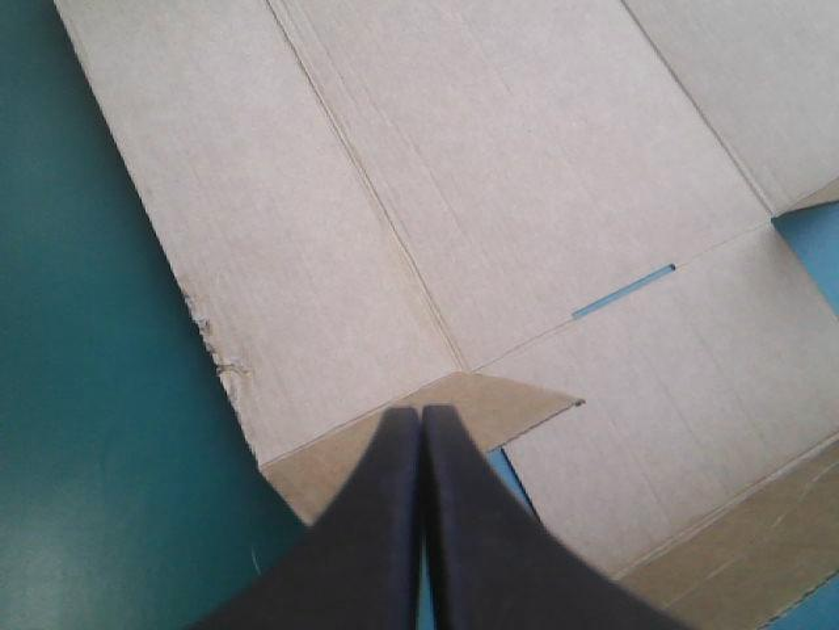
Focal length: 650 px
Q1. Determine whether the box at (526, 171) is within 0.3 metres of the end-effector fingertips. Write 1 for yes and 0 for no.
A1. 1

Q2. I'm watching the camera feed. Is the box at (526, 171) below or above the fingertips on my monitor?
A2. above

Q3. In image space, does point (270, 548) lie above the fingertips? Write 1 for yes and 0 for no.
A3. 0

